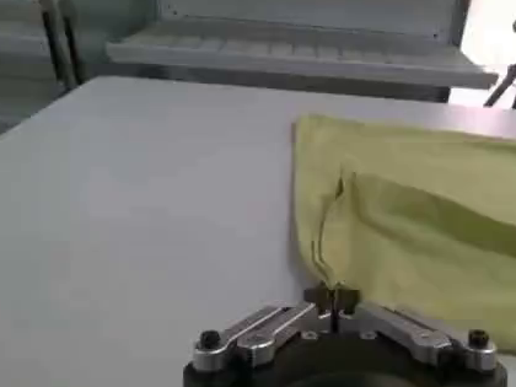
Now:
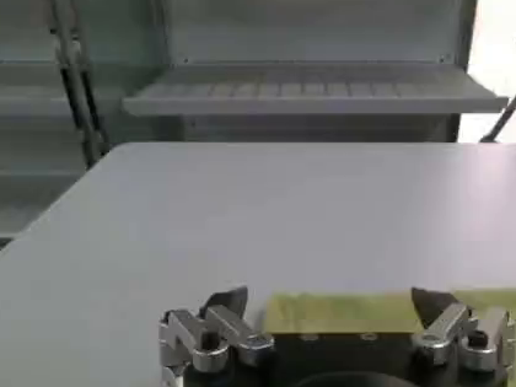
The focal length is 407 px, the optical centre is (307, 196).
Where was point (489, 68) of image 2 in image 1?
[482, 48]
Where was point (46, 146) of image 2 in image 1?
[23, 92]
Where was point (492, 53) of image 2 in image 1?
[485, 34]
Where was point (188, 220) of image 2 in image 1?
[164, 147]
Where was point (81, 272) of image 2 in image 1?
[47, 183]
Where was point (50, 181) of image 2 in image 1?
hidden
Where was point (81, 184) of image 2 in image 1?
[54, 108]
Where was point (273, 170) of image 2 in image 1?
[255, 110]
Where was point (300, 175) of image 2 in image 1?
[282, 117]
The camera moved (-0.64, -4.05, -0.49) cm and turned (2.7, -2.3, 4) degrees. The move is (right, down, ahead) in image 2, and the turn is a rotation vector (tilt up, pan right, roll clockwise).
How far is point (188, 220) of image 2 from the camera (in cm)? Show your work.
Match in image 1: (164, 147)
Lens distortion: small
Corrected for the turn = (164, 147) rotated by (-2.7, 2.3, -4) degrees = (180, 176)
Disparity in y = 176 - 220 = -44 px
Pixels from centre = 176 - 196 = -20 px
Depth = (focal length * move down - pixels from centre * move ahead) / disparity = (407 * (-4.05) - (-20) * (-0.49)) / (-44) = (-1648.35 - 9.8) / (-44) = -1658.15 / (-44) = 37.7 cm
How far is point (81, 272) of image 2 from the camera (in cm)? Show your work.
Match in image 1: (47, 183)
Lens distortion: small
Corrected for the turn = (47, 183) rotated by (-2.7, 2.3, -4) degrees = (70, 219)
Disparity in y = 219 - 272 = -53 px
Pixels from centre = 219 - 196 = 23 px
Depth = (focal length * move down - pixels from centre * move ahead) / disparity = (407 * (-4.05) - 23 * (-0.49)) / (-53) = (-1648.35 - (-11.27)) / (-53) = -1637.08 / (-53) = 30.9 cm
